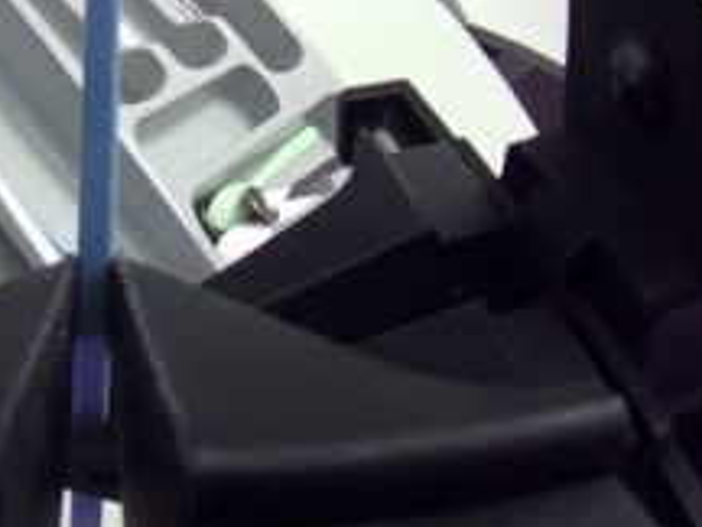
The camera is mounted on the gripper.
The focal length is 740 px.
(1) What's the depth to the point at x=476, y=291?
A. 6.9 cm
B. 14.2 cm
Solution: B.
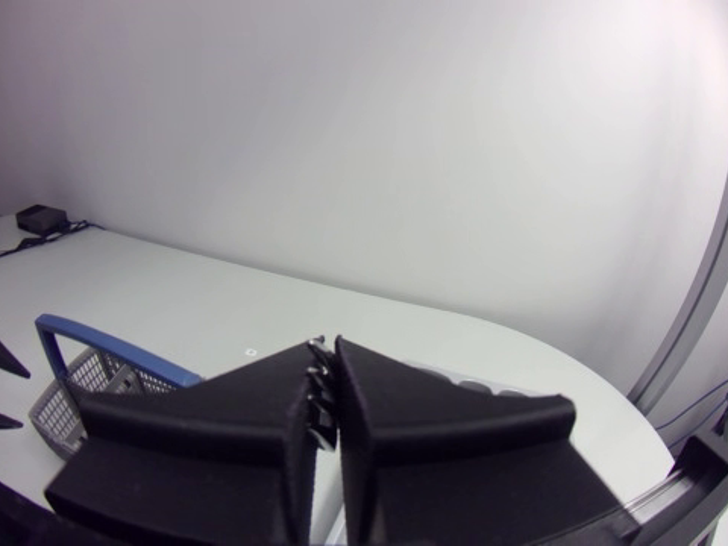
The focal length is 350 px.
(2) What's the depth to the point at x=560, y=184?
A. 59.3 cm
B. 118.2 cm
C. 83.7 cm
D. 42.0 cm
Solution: A.
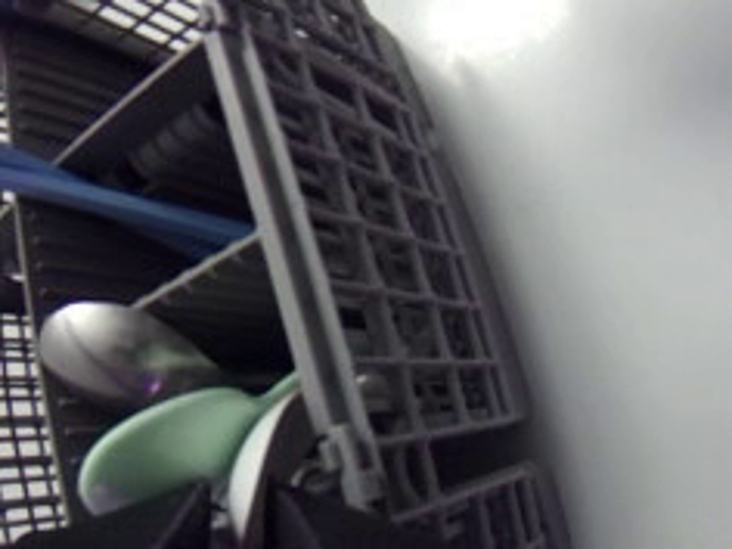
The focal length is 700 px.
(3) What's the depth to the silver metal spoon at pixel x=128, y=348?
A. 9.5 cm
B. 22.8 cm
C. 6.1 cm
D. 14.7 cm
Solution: D.
